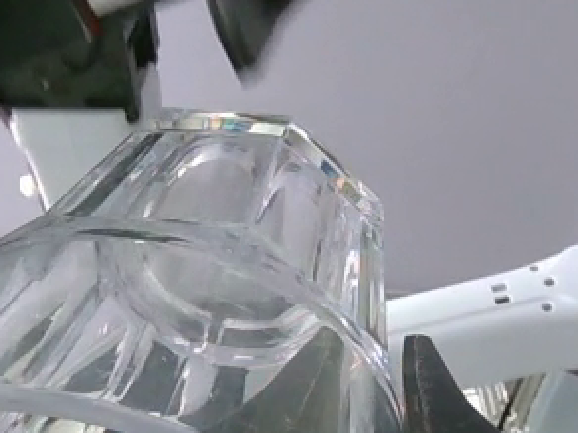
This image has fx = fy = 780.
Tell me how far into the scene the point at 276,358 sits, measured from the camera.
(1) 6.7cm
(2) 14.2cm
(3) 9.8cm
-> (3) 9.8cm
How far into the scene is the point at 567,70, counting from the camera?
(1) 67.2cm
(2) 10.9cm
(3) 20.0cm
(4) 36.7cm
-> (1) 67.2cm
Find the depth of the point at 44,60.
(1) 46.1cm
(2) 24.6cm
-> (2) 24.6cm
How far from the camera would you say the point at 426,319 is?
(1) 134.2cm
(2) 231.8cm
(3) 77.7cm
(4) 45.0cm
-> (4) 45.0cm
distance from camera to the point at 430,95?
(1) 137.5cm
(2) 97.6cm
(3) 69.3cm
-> (3) 69.3cm
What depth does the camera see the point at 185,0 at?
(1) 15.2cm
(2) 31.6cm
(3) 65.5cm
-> (3) 65.5cm
